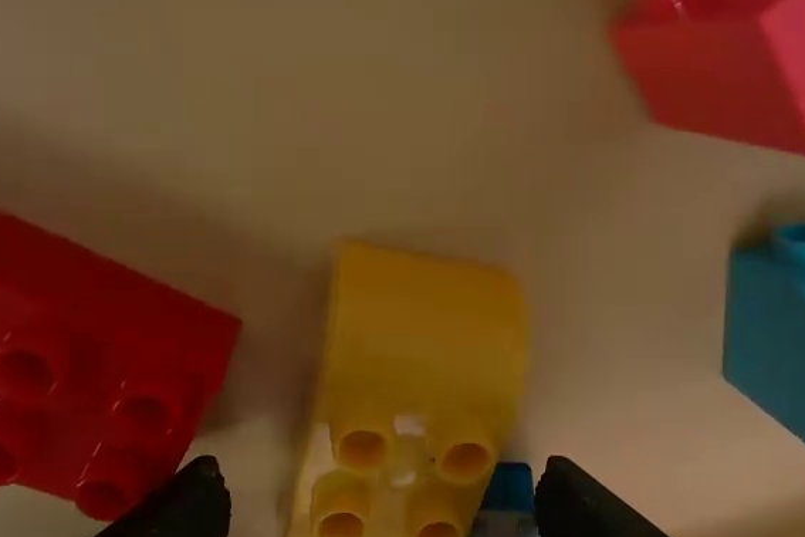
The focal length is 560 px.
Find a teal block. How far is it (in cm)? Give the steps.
Location: (777, 331)
Edges: (771, 228), (771, 415)
Size in pixels = 415 - 228 = 187 px
Real size ≈ 3.5 cm
Distance from the camera = focal length · real size / size in pixels = 560 · 3.5 / 187 = 10.5 cm
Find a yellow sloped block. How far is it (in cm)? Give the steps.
Location: (429, 345)
Edges: (314, 397), (510, 432)
Size in pixels = √((510 - 314)² + (432 - 397)²) = 199 px
Real size ≈ 3.1 cm
Distance from the camera = focal length · real size / size in pixels = 560 · 3.1 / 199 = 8.7 cm
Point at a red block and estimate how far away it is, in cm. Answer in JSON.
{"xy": [51, 365], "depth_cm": 7.5}
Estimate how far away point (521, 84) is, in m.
0.088
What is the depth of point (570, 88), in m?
0.089
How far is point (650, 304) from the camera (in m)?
0.106
